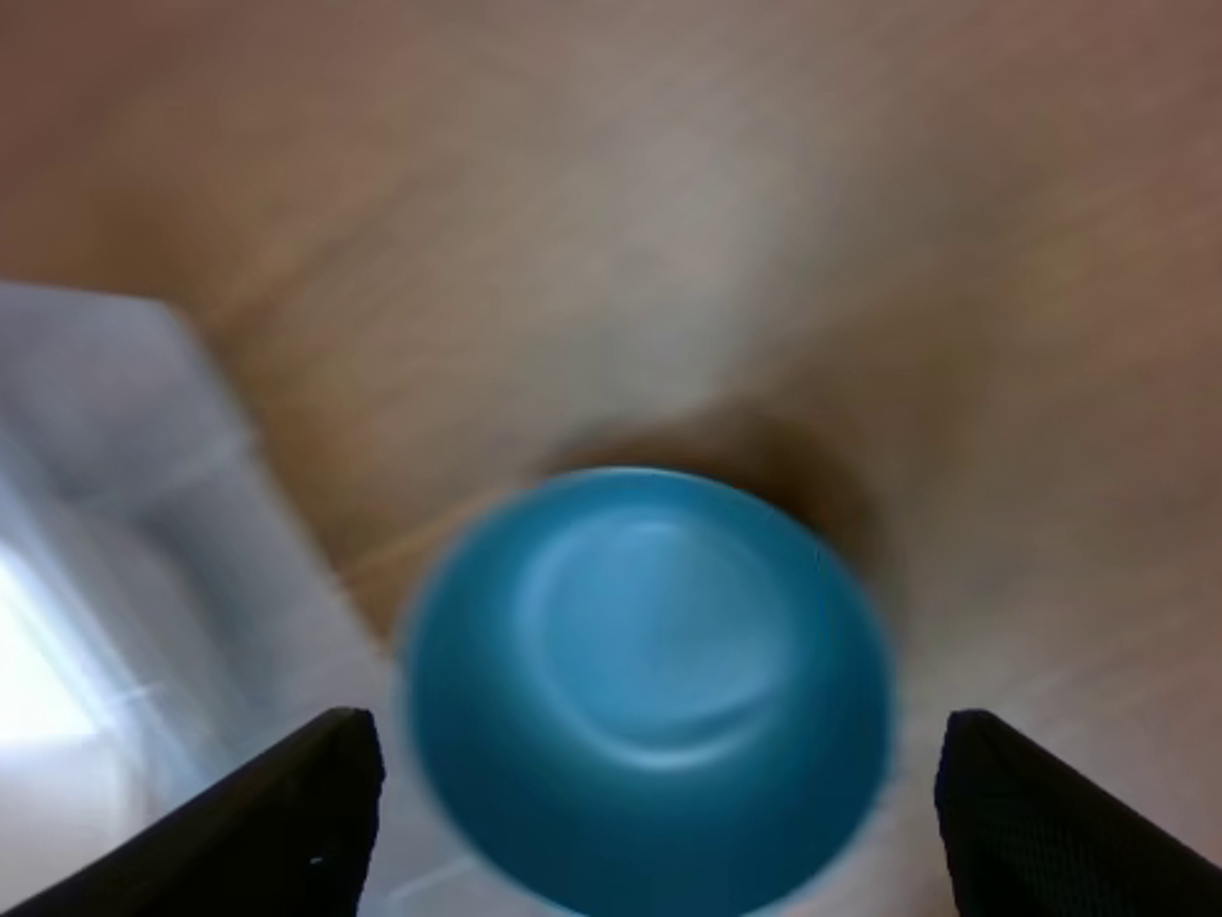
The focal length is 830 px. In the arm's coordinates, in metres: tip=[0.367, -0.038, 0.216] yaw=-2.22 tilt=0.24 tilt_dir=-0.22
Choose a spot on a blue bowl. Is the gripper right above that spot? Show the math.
Blue bowl: at (647, 699)
Going straight down, the gripper lands at: (707, 420)
Offset right in the image ≈ -0.021 m
Offset up in the image ≈ -0.116 m
Image right, in the arm's axes = (cos(yaw), sin(yaw)) = (cos(-2.22), sin(-2.22)) = (-0.605, -0.797)
Image up, in the arm's axes = (-sin(yaw), cos(yaw)) = (0.797, -0.605)
Move = offset right × image right + offset up × image up = -0.021 × (-0.605, -0.797) + (-0.116) × (0.797, -0.605) = (-0.080, 0.087) m
Target = tip + move = (0.367, -0.038) + (-0.080, 0.087) = (0.287, 0.049) m
Distance to move = √((-0.080)² + 0.087²) = 0.118 m
Lined up (within 0.02 m)? 0.118 ≥ 0.02, so no
